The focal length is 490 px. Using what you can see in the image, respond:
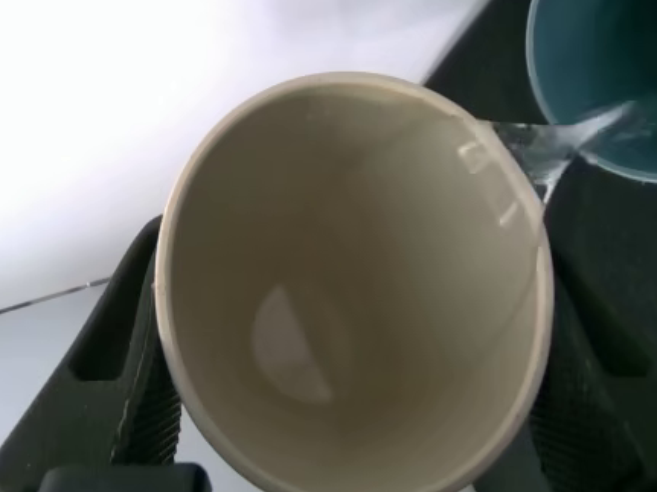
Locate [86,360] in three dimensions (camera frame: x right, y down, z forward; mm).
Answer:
(-40, 19, 78)

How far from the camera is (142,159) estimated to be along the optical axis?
28.4 centimetres

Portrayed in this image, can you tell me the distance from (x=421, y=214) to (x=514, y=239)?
0.025m

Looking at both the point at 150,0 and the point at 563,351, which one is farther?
the point at 150,0

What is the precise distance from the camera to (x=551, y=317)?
8.6cm

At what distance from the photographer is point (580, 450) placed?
81 mm

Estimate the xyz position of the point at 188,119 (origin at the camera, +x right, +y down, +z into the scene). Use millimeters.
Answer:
(-79, -71, 272)

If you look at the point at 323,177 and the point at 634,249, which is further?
the point at 634,249

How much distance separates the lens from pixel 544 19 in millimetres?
141

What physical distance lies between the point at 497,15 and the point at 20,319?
0.370 m

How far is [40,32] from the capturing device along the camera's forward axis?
197mm

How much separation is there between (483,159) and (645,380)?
4.4 centimetres

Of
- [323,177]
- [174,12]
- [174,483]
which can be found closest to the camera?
[174,483]

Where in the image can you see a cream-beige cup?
[351,284]

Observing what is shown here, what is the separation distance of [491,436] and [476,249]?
0.039 metres

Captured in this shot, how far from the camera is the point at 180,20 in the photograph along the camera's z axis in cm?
21.9

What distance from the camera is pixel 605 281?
252 millimetres

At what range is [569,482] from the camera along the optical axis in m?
0.084
